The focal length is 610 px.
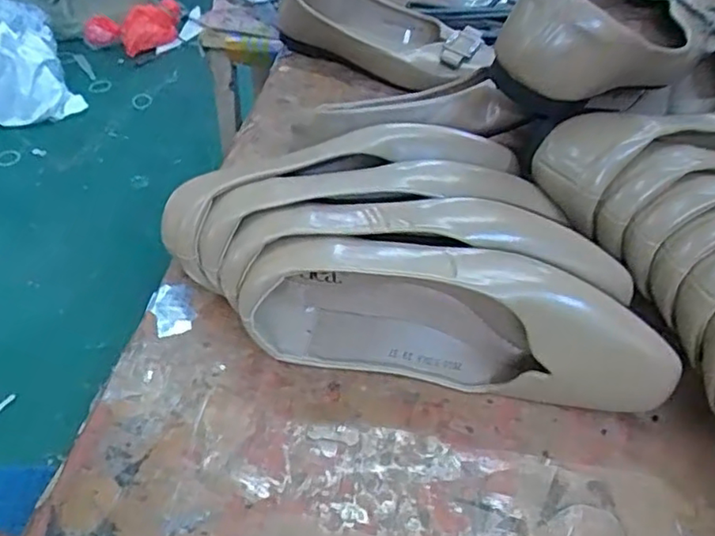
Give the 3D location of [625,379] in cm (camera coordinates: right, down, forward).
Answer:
(13.4, 5.6, 30.8)

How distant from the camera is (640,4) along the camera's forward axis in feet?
1.436

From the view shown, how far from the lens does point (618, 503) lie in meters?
0.309

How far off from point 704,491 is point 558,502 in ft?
0.249

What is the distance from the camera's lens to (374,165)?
0.381 metres

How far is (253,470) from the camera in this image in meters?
0.318

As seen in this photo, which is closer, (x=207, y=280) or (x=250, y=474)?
(x=250, y=474)

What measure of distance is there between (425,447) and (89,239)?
1.320m

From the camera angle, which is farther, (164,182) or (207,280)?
(164,182)

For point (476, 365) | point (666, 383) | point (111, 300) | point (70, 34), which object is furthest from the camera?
point (70, 34)

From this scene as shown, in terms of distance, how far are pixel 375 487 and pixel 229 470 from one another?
0.248 feet

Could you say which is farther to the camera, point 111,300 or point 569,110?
point 111,300

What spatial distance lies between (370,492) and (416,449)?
0.034m

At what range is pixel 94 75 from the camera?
2.023m

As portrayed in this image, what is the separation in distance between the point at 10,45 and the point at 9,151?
308 mm

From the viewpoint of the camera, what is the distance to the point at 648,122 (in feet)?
1.114

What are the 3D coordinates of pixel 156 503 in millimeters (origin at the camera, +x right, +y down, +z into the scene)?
(-100, 117, 305)

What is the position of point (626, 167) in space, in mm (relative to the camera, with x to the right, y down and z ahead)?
(151, -56, 344)

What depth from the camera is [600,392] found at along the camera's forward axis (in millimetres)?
319

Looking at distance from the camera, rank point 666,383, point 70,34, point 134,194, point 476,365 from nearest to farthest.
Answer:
point 666,383, point 476,365, point 134,194, point 70,34

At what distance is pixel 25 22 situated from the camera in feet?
6.047

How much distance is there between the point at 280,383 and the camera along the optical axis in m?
0.357

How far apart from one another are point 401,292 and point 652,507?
0.556 feet
